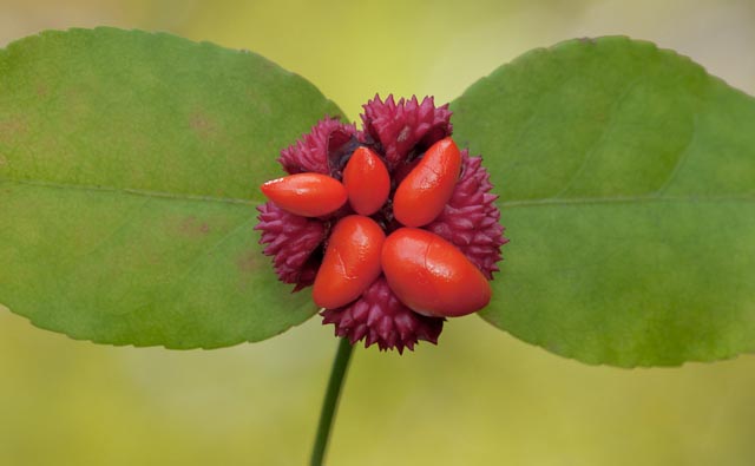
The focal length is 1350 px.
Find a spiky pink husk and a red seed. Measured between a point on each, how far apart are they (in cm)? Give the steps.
Spiky pink husk: pixel (400, 157), depth ≈ 9.9 cm
Red seed: pixel (432, 275), depth ≈ 9.4 cm
Gap in the image plane ≈ 0.9 cm
Depth gap = 9.9 - 9.4 = 0.5 cm
Distance = √(gap in the image plane² + depth gap²) = √(0.9² + 0.5²) = 1.0 cm
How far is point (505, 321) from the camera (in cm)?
10.8
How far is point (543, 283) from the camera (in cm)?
10.9
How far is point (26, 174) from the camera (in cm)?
10.5
